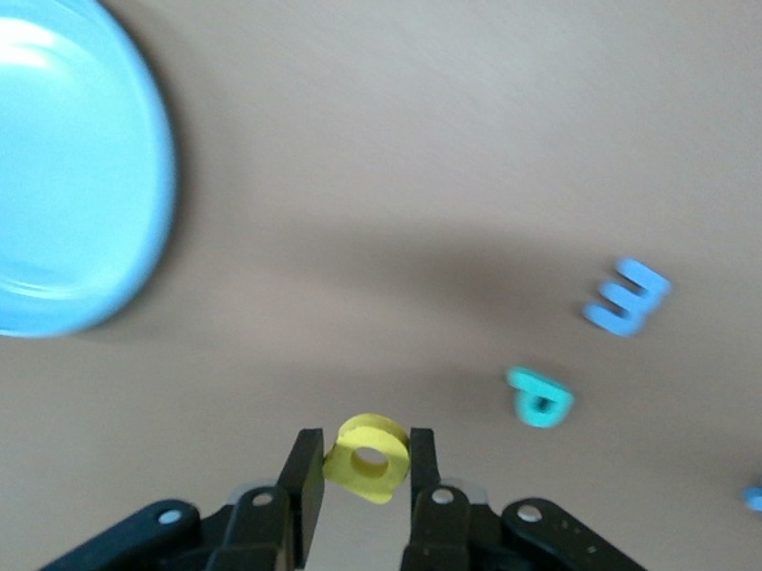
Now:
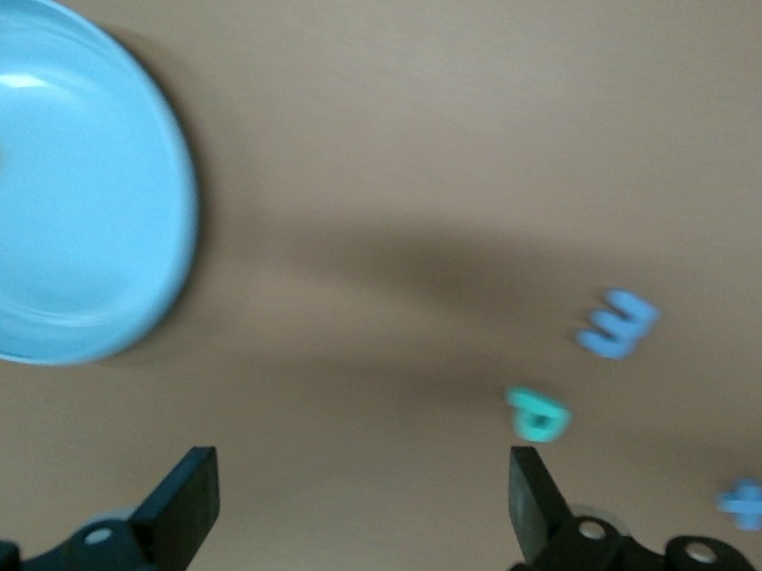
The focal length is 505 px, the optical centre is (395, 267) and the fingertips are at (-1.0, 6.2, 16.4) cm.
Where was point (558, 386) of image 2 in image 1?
[562, 366]
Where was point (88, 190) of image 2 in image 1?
[67, 162]
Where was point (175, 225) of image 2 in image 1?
[152, 203]
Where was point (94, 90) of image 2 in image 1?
[77, 54]
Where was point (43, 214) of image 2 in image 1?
[21, 186]
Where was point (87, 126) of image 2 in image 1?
[69, 93]
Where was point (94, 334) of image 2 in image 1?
[68, 307]
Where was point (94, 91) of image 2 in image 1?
[77, 55]
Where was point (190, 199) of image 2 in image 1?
[168, 177]
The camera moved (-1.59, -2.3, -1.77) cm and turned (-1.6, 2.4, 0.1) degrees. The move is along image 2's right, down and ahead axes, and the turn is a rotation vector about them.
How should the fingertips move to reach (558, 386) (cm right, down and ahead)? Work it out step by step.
In image 1: (562, 366)
Lens distortion: small
With the camera's turn undone = (562, 366) rotated by (1.6, -2.4, -0.1) degrees = (538, 350)
Parallax in y = 350 - 386 = -36 px
Pixels from centre = 350 - 267 = 83 px
Depth = (focal length * move down - pixels from centre * move ahead) / parallax = (505 * (-2.3) - 83 * (-1.77)) / (-36) = (-1161.5 - (-146.91)) / (-36) = -1014.59 / (-36) = 28.2 cm
Right of the camera = (x - centre x) * depth / focal length = (558 - 395) * 28.2 / 505 = 9.1 cm
Down from the camera = (y - centre y) * depth / focal length = (386 - 267) * 28.2 / 505 = 6.6 cm
Offset = (right, down, depth) - fingertips = (9.1, 6.6, 28.2) - (-1.0, 6.2, 16.4) = (10.1, 0.4, 11.8) cm
Between the fingers? no
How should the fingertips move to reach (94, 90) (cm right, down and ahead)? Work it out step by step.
In image 1: (77, 54)
Lens distortion: small
With the camera's turn undone = (77, 54) rotated by (1.6, -2.4, -0.1) degrees = (42, 31)
Parallax in y = 31 - 90 = -59 px
Pixels from centre = 31 - 267 = -236 px
Depth = (focal length * move down - pixels from centre * move ahead) / parallax = (505 * (-2.3) - (-236) * (-1.77)) / (-59) = (-1161.5 - 417.72) / (-59) = -1579.22 / (-59) = 26.8 cm
Right of the camera: about -16.2 cm
Down from the camera: about -9.6 cm
Offset = (right, down, depth) - fingertips = (-16.2, -9.6, 26.8) - (-1.0, 6.2, 16.4) = (-15.2, -15.8, 10.4) cm
Between the fingers? no
